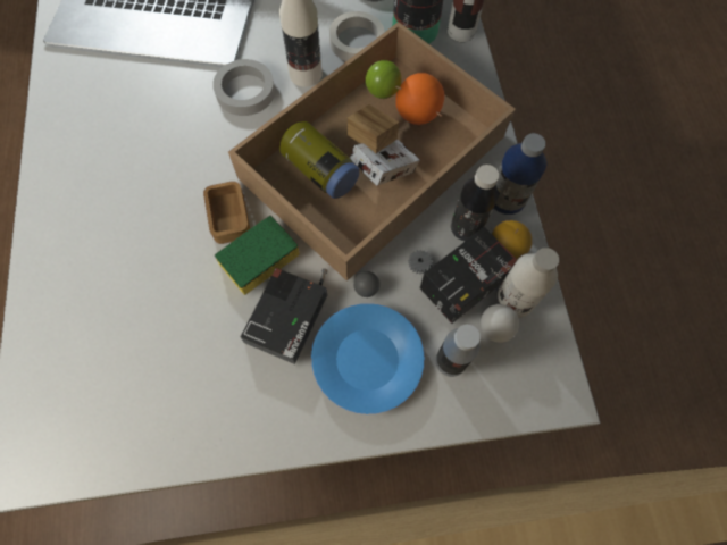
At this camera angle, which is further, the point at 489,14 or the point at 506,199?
the point at 489,14

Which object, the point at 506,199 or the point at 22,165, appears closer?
the point at 506,199

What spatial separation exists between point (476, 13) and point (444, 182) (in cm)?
33.7

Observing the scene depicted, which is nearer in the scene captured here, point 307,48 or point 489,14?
point 307,48

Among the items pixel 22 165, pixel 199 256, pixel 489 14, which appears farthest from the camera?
pixel 489 14

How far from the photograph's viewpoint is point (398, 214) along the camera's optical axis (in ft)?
2.680

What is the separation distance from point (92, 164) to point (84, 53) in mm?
245

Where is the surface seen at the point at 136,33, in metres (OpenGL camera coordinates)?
(-0.418, 0.441, -1.025)

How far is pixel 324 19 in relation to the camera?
1.059 meters

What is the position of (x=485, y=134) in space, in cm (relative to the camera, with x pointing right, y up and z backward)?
(19.2, 21.7, -87.2)

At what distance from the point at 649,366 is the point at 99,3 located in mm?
1583

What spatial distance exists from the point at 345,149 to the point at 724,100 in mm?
1628

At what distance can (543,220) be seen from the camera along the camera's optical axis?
1.715m

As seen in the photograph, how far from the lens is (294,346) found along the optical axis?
77.9 centimetres

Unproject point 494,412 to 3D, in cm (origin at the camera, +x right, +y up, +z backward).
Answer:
(18.5, -19.8, -78.3)

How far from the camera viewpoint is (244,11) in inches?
41.29

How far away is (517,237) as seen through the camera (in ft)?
2.703

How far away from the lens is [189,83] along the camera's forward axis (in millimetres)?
998

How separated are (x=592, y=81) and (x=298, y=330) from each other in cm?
162.3

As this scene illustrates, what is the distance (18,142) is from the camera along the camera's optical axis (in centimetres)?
180.2

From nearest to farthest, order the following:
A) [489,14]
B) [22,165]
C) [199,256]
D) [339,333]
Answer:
[339,333] → [199,256] → [22,165] → [489,14]

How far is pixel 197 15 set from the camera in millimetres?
1043

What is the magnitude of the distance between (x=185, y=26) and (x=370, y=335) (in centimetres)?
68.2
